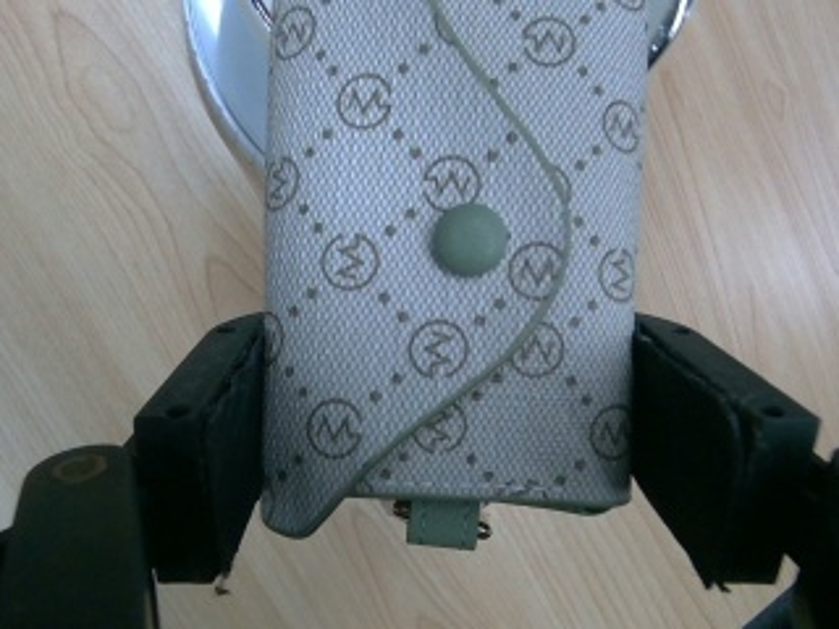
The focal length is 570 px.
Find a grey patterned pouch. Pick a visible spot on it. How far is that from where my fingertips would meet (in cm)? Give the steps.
Where the fingertips would meet: at (442, 347), depth ≈ 11.2 cm
Grey patterned pouch: at (454, 114), depth ≈ 8.0 cm
Forward = object depth - fingertip depth = 8.0 - 11.2 = -3.2 cm
Right of the fingertips ≈ -0.1 cm
Down from the fingertips ≈ -3.5 cm
Total distance = sqrt(forward^2 + right^2 + down^2) = sqrt((-3.2)^2 + (-0.1)^2 + (-3.5)^2) = 4.7 cm
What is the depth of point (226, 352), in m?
0.079
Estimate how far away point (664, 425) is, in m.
0.079
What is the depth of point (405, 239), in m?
0.080
